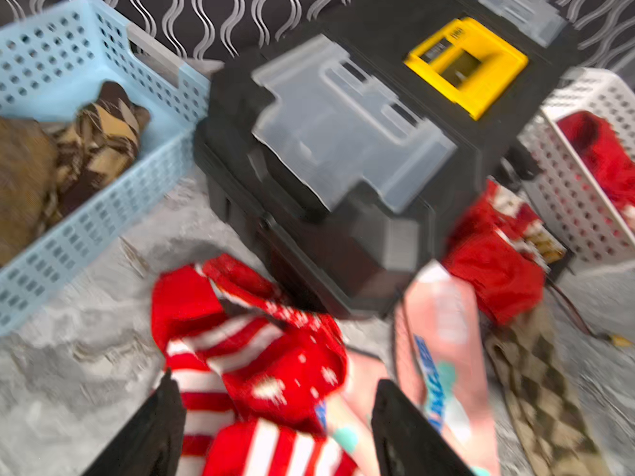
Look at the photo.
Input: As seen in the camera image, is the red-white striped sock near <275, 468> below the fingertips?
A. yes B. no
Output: A
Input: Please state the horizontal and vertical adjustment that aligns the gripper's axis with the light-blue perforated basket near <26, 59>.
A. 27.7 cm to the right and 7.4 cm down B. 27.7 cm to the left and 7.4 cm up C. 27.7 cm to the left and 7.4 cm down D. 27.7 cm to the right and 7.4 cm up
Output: B
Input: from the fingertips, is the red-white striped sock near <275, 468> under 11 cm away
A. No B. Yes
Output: A
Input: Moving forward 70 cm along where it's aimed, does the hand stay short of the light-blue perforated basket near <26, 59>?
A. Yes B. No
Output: B
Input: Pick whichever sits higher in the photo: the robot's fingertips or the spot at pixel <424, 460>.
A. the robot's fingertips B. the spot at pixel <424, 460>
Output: A
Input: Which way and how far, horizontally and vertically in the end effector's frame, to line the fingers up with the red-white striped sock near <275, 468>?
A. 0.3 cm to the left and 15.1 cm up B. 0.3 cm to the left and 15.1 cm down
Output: B
